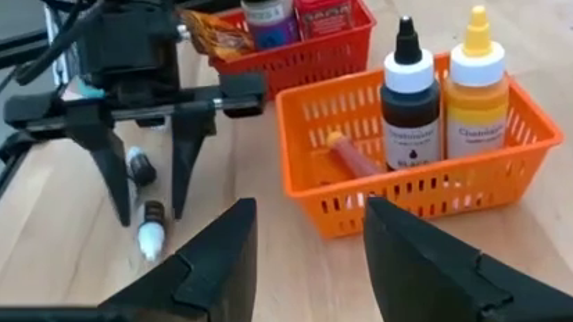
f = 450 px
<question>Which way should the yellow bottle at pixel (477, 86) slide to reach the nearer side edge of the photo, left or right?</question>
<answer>right</answer>
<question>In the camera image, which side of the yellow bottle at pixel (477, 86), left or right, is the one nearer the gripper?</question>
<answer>left</answer>
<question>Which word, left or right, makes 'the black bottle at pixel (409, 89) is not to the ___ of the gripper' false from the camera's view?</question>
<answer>right</answer>
